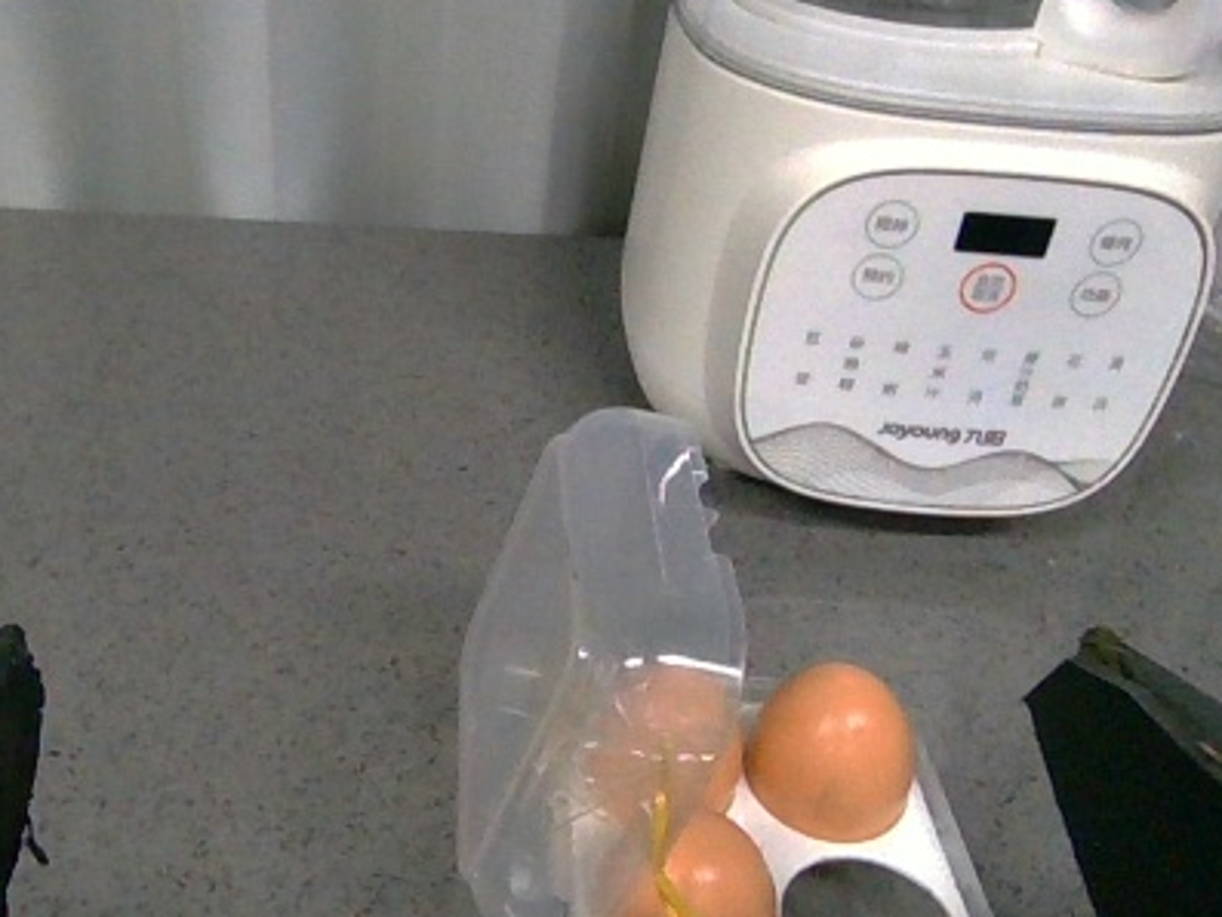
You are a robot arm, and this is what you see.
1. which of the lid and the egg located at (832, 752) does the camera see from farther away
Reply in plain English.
Depth comparison of the lid and the egg located at (832, 752): the farther is the egg.
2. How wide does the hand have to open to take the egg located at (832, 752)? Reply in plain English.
Width-wise, the egg located at (832, 752) comes in at 1.6 inches.
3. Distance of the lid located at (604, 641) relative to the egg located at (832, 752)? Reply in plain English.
From the egg located at (832, 752) to the lid located at (604, 641) it is 4.4 inches.
